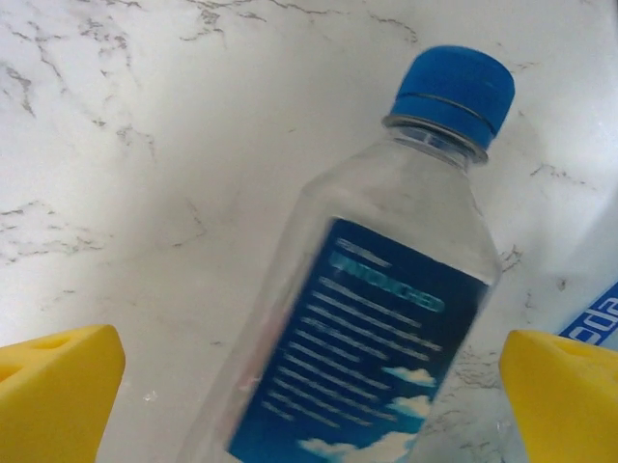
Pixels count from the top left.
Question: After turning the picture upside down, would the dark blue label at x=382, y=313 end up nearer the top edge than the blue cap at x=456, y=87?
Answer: yes

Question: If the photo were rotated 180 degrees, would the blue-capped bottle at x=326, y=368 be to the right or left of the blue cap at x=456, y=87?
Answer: right

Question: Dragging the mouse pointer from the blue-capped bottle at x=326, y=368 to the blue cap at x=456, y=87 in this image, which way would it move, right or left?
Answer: right

